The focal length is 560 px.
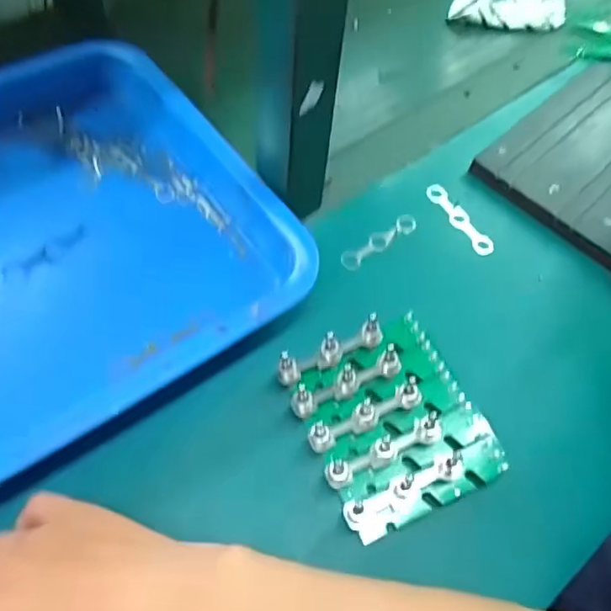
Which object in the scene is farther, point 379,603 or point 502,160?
point 502,160

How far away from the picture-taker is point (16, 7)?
0.640 meters

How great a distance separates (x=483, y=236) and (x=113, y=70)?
360 mm

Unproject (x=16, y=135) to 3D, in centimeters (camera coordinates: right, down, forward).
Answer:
(-25.3, -14.8, 48.9)

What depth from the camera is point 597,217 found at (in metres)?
0.483

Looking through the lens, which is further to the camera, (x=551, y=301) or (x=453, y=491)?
(x=551, y=301)

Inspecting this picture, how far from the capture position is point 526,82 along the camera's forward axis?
59.4 centimetres

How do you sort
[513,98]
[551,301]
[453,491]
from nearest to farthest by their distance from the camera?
[453,491], [551,301], [513,98]

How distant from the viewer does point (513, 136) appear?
1.724 feet

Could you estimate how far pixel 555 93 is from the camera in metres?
0.566

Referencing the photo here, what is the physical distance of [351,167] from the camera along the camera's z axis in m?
0.506

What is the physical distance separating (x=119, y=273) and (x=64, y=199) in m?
0.090

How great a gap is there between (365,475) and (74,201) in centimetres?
31.7

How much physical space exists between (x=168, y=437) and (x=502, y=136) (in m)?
0.401

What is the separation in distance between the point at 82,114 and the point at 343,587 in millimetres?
444

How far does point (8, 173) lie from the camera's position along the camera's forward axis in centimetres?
47.7

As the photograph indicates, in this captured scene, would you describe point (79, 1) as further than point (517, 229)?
Yes

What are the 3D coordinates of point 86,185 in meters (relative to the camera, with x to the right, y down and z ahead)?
(-0.185, -0.101, 0.471)

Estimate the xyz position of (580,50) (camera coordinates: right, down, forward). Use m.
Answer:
(0.304, -0.282, 0.620)

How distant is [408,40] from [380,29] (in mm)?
34

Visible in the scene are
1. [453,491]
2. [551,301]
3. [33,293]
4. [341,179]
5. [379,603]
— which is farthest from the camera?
[341,179]

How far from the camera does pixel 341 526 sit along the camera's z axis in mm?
348

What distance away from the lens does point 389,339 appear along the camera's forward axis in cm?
40.6
